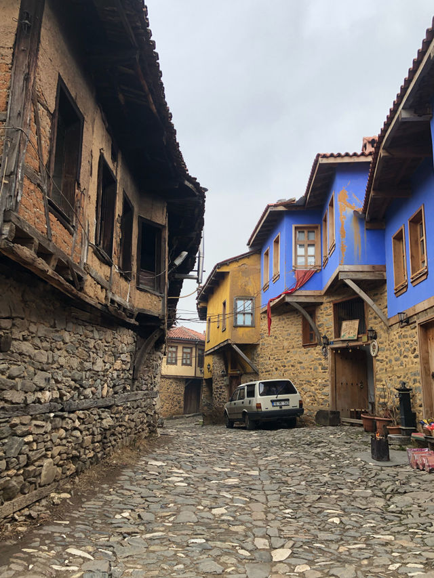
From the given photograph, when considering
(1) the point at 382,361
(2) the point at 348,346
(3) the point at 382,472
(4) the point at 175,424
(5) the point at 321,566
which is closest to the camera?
(5) the point at 321,566

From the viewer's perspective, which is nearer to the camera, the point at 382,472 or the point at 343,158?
the point at 382,472

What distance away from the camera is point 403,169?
1047 centimetres

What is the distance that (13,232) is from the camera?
4.62 m

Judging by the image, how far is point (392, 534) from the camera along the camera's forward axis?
5344mm

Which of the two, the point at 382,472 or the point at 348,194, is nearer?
the point at 382,472

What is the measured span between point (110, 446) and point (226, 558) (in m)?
4.26

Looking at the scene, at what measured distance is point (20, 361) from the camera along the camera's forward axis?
17.9 ft

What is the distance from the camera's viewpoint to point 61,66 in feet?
20.4

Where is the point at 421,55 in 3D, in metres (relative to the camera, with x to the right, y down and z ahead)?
(3.09, -3.53, 7.31)

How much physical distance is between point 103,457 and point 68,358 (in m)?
2.28

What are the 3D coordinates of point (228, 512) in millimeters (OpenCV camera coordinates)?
(146, 2917, 6312)

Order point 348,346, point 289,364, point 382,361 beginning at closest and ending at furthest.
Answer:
point 382,361, point 348,346, point 289,364

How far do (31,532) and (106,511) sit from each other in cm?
120

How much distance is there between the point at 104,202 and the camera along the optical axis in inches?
351

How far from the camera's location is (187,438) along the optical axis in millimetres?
13461

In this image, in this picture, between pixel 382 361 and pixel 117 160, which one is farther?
pixel 382 361

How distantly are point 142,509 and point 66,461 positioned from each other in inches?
49.3

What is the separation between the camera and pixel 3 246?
4.43 meters

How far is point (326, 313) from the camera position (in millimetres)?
16688

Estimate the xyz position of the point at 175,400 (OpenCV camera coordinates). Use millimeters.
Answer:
(-2859, 7797, 33750)

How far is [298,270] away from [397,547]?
13139 millimetres

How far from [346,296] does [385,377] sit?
12.6 feet
